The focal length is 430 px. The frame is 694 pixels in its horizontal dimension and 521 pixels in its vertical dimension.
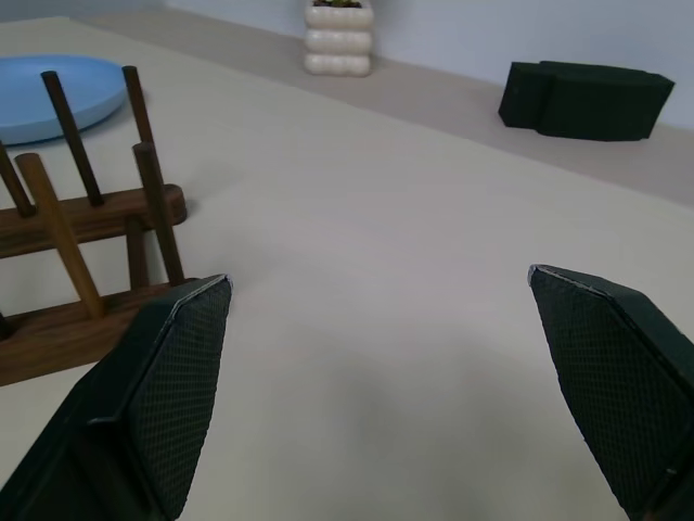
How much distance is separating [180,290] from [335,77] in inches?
21.56

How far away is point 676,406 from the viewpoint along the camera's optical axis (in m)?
0.059

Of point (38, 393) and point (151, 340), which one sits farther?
point (38, 393)

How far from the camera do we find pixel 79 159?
0.249 m

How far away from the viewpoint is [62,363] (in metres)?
0.191

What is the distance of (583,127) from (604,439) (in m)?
0.456

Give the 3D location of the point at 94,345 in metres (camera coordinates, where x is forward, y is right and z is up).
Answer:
(0.193, -0.113, -0.039)

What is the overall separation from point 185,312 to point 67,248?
0.123 meters

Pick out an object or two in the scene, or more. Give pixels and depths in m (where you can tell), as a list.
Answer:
- black block (585,100)
- white pot (337,39): 0.538 m

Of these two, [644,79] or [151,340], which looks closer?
[151,340]

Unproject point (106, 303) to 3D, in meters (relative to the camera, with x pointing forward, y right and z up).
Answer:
(0.202, -0.113, -0.021)

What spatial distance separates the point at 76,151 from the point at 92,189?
0.083ft

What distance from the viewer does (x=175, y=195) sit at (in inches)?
10.91

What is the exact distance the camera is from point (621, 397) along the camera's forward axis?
0.225 ft

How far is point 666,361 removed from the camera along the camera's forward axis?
0.060m

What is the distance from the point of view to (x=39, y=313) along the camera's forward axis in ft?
0.655

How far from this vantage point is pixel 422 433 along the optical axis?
0.150 m

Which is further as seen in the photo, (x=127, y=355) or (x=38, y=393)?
(x=38, y=393)
